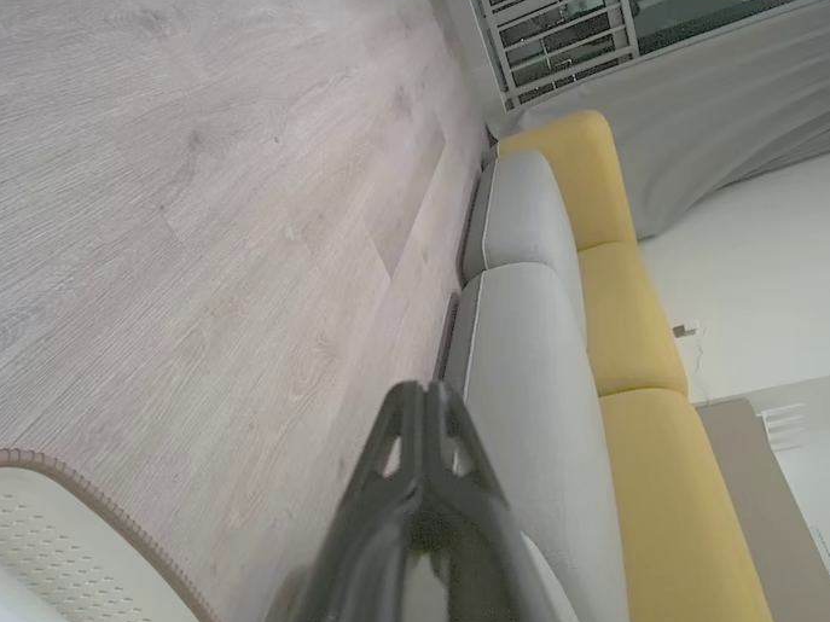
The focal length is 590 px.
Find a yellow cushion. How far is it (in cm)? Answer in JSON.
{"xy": [573, 139], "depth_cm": 290.3}
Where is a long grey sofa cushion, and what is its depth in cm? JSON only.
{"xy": [520, 372], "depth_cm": 141.5}
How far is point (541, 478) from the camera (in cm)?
111.5
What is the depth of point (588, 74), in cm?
366.5
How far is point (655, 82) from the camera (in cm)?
346.4
